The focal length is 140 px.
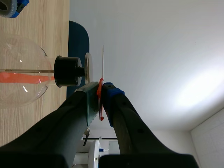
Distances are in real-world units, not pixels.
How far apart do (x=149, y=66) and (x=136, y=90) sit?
0.388 meters

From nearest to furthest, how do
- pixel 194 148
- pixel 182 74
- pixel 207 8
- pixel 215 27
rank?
pixel 207 8 < pixel 215 27 < pixel 182 74 < pixel 194 148

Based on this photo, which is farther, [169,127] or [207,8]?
[169,127]

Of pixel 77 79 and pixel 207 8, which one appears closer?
pixel 77 79

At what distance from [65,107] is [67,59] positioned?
0.320 feet

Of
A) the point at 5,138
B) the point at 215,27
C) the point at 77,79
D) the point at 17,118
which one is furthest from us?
the point at 215,27

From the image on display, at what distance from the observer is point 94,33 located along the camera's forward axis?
112.4cm

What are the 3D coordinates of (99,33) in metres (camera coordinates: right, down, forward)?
(-0.122, -0.413, 1.125)

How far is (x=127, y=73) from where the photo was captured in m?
1.466

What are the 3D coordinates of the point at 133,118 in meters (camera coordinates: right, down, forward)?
(0.011, 0.020, 0.077)

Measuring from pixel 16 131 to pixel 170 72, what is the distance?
4.719 feet

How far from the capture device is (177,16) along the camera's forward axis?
1022mm

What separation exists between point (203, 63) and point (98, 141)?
1.900 metres

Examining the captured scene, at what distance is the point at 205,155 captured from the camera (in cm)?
225.2

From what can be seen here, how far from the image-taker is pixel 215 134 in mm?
2075

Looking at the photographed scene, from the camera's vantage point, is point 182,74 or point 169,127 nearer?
point 182,74

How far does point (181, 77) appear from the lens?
150.2 cm

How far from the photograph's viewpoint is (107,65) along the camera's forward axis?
1382mm

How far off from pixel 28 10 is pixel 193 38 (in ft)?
4.094

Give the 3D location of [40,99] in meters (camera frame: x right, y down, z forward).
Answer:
(-0.187, 0.042, 0.344)

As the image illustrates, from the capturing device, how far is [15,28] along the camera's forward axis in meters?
0.246

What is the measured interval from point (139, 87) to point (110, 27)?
807mm

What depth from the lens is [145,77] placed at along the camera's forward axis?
1502 mm
